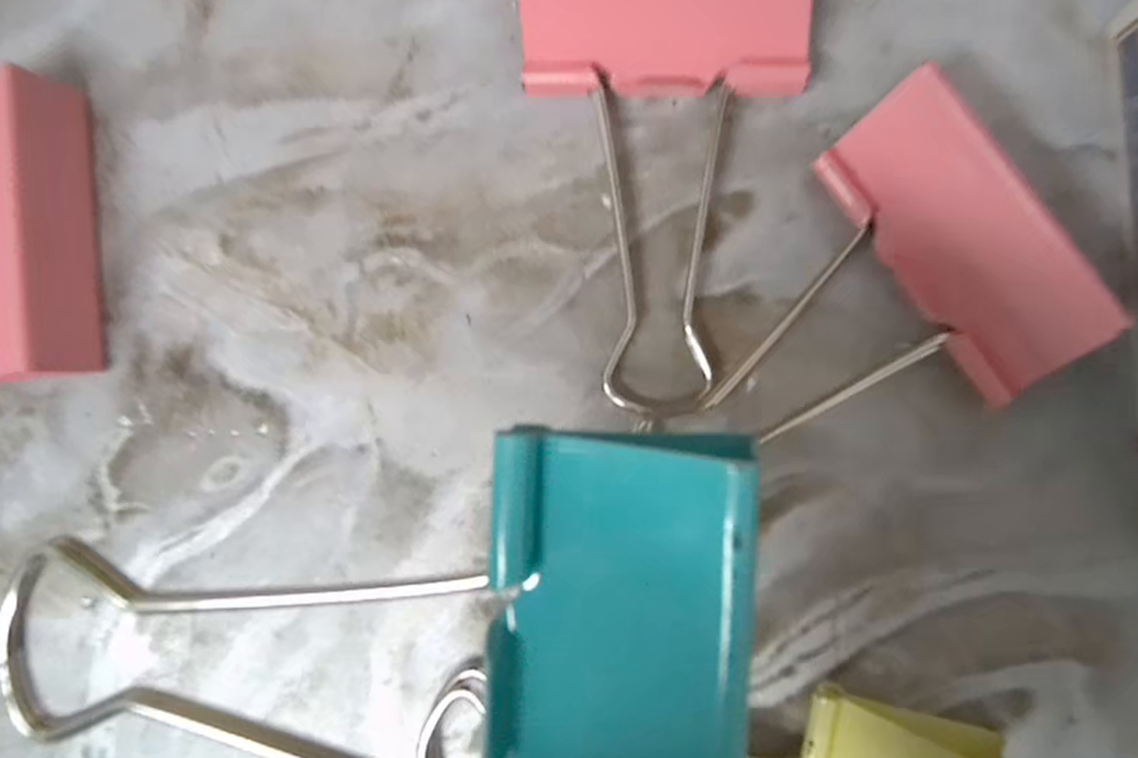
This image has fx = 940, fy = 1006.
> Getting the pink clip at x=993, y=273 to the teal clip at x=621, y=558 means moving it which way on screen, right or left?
Left
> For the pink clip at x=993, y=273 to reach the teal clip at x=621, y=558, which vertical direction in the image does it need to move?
Down
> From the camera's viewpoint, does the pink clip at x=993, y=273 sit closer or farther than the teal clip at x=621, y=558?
Farther
